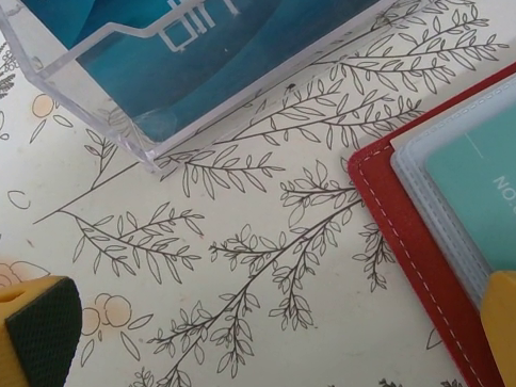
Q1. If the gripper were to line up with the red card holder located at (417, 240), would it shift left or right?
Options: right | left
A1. right

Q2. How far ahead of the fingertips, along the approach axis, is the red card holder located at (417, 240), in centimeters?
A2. 1.7 centimeters.

